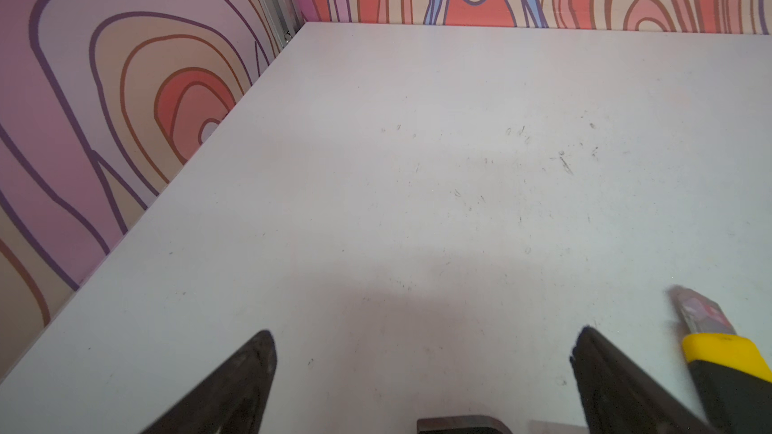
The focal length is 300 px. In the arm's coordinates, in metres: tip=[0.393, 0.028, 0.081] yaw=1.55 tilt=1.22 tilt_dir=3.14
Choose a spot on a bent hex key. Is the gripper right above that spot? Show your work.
Bent hex key: pixel (473, 428)
Where the gripper would land: (425, 397)
Offset right in the image ≈ 0.021 m
Offset up in the image ≈ -0.013 m
Image right, in the arm's axes = (cos(yaw), sin(yaw)) = (cos(1.55), sin(1.55)) = (0.021, 1.000)
Image up, in the arm's axes = (-sin(yaw), cos(yaw)) = (-1.000, 0.021)
Move = offset right × image right + offset up × image up = 0.021 × (0.021, 1.000) + (-0.013) × (-1.000, 0.021) = (0.013, 0.021) m
New position = tip + move = (0.393, 0.028) + (0.013, 0.021) = (0.406, 0.049) m
Distance to move = √(0.013² + 0.021²) = 0.025 m
Lined up (within 0.02 m)? 0.025 ≥ 0.02, so no
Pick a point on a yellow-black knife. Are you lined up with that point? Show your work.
Yellow-black knife: pixel (728, 379)
Where the gripper would land: (425, 397)
Offset right in the image ≈ 0.134 m
Offset up in the image ≈ 0.001 m
Image right, in the arm's axes = (cos(yaw), sin(yaw)) = (cos(1.55), sin(1.55)) = (0.021, 1.000)
Image up, in the arm's axes = (-sin(yaw), cos(yaw)) = (-1.000, 0.021)
Move = offset right × image right + offset up × image up = 0.134 × (0.021, 1.000) + 0.001 × (-1.000, 0.021) = (0.002, 0.134) m
New position = tip + move = (0.393, 0.028) + (0.002, 0.134) = (0.395, 0.162) m
Distance to move = √(0.002² + 0.134²) = 0.134 m
Lined up (within 0.02 m)? 0.134 ≥ 0.02, so no
